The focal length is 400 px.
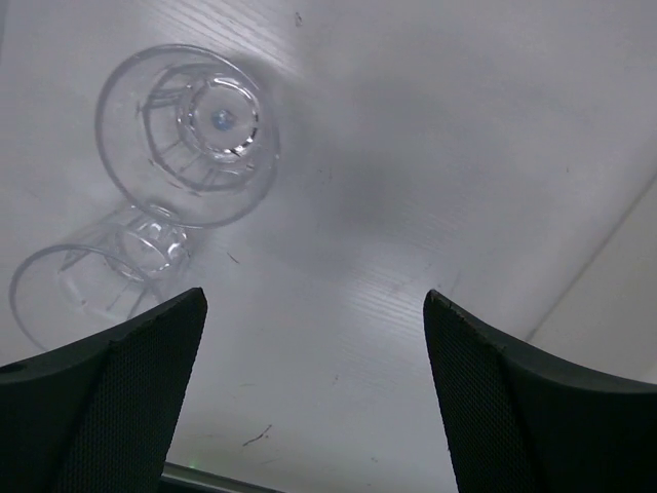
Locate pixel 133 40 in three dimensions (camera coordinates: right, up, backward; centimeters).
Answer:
(-11.8, 12.7, -24.2)

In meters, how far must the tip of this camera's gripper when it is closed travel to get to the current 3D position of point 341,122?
0.16

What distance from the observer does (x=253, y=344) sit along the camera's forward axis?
344mm

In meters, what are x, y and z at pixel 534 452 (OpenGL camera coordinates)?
(0.036, -0.035, -0.069)

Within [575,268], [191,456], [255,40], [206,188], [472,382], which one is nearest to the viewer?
[472,382]

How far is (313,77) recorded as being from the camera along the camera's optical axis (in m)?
0.26

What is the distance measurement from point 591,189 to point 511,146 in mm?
75

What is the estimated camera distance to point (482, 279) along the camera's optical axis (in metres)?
0.33

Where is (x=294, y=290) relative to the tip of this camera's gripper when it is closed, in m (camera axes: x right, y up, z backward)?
(-0.021, -0.015, -0.173)

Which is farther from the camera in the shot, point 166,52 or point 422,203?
point 422,203

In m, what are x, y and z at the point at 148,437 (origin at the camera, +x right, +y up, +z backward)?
(-0.047, -0.048, -0.104)

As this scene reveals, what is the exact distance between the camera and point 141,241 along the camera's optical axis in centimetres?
29.7

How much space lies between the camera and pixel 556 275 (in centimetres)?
32.6

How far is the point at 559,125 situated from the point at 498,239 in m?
0.09

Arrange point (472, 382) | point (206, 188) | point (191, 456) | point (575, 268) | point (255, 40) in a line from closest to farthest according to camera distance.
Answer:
point (472, 382), point (255, 40), point (206, 188), point (575, 268), point (191, 456)

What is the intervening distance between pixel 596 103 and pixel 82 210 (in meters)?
0.36

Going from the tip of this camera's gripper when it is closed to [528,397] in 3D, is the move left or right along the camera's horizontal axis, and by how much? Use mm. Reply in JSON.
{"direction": "right", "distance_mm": 42}

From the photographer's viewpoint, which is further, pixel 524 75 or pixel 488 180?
pixel 488 180

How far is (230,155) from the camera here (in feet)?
0.90

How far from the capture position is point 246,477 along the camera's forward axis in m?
0.42

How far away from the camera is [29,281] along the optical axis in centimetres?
30.9

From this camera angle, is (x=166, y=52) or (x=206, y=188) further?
(x=206, y=188)

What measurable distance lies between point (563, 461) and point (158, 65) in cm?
27.7

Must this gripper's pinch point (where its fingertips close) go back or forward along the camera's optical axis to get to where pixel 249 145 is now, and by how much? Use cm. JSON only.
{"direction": "forward", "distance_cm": 12.2}

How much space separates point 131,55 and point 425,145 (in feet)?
0.64

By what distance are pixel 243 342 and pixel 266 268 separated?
75 millimetres

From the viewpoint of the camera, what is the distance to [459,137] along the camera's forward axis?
275 millimetres
